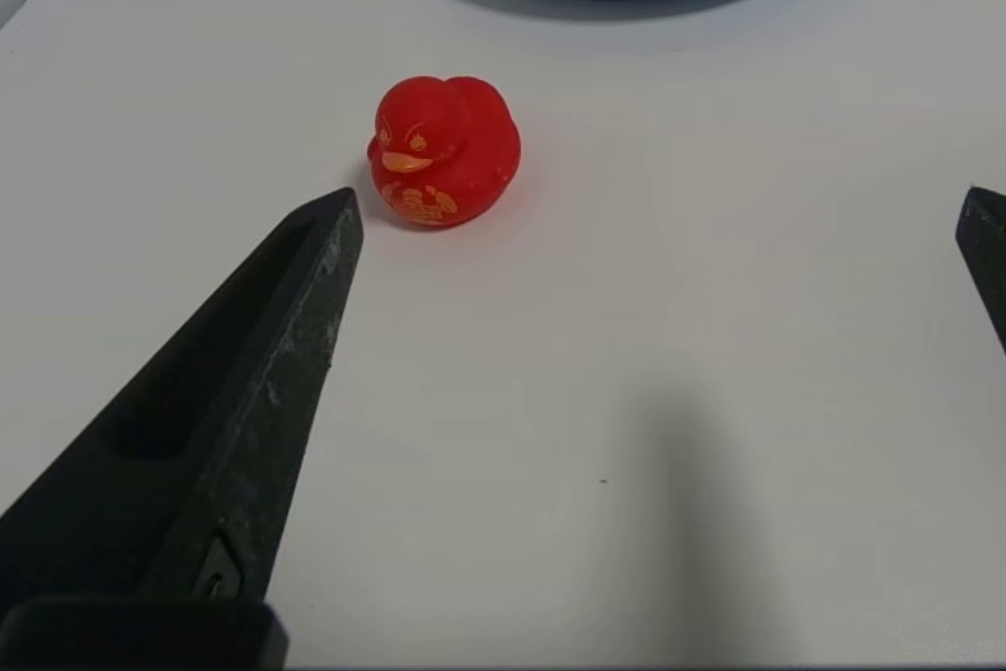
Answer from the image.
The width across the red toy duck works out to 1.8 in.
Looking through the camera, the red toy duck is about 9.1 in away.
